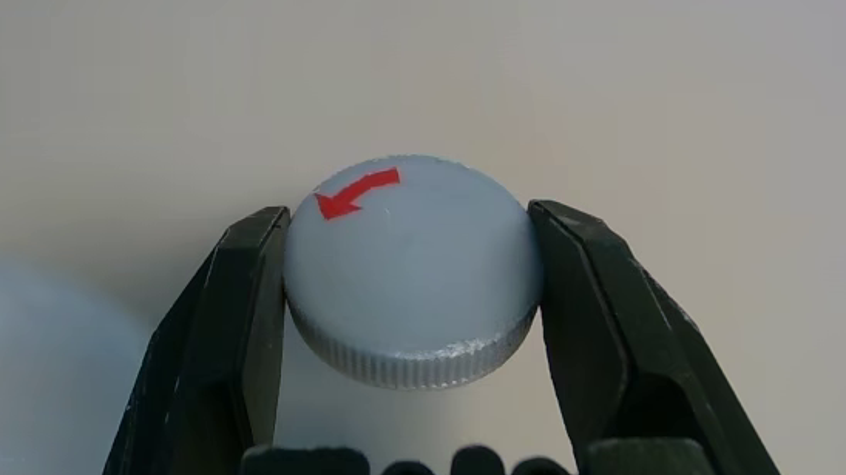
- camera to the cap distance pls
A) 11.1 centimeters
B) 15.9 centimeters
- A
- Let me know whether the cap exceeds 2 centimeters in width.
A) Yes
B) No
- A
